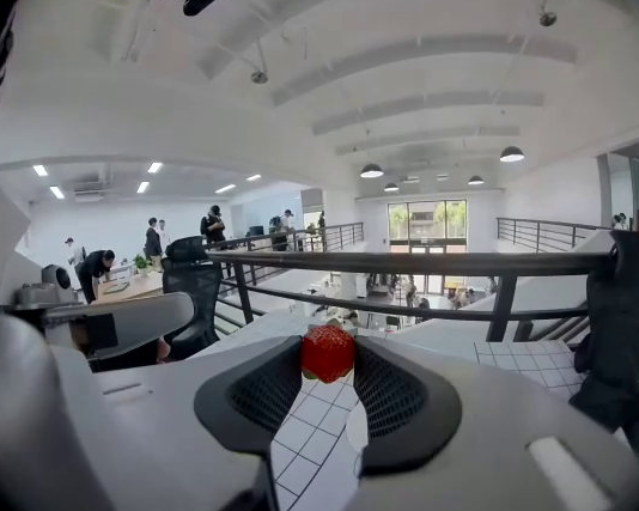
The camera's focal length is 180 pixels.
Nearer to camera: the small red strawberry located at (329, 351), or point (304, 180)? The small red strawberry located at (329, 351) is nearer the lens.
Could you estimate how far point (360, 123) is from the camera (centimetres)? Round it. That's 364 centimetres.
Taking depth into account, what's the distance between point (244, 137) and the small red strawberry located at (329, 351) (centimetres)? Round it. Close to 356 centimetres.
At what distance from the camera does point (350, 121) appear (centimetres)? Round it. 358 centimetres from the camera.
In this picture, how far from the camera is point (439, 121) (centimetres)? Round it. Roughly 313 centimetres from the viewpoint.
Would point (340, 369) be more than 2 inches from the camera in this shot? Yes.
